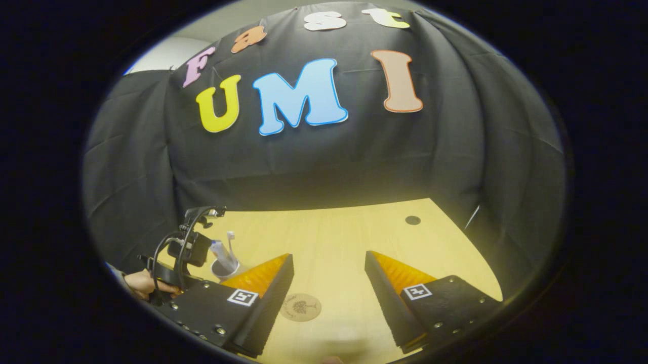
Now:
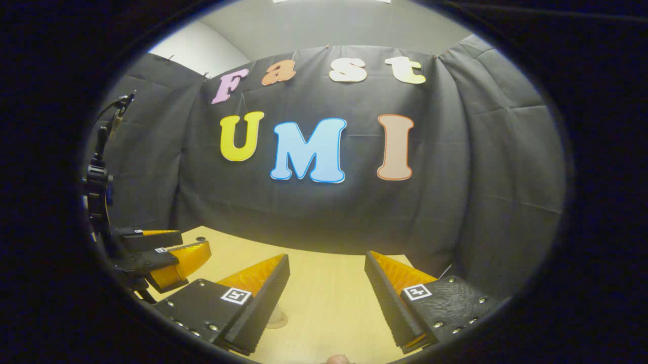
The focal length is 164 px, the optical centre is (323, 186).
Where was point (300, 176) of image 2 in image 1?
[295, 124]
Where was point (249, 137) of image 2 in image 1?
[229, 103]
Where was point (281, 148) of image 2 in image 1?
[266, 101]
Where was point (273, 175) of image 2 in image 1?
[263, 131]
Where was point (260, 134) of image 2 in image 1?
[240, 96]
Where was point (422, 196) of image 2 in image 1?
[437, 130]
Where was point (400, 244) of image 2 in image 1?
[423, 186]
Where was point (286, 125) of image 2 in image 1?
[266, 77]
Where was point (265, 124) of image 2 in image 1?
[243, 85]
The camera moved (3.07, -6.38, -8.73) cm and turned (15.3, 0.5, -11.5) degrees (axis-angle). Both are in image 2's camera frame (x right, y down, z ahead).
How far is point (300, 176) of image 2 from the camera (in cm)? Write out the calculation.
Match in image 1: (295, 124)
Lens distortion: too large to triangulate
Depth ~ 70.8 cm
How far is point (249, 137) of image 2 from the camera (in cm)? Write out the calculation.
Match in image 1: (229, 103)
Lens distortion: too large to triangulate
Depth ~ 75.6 cm
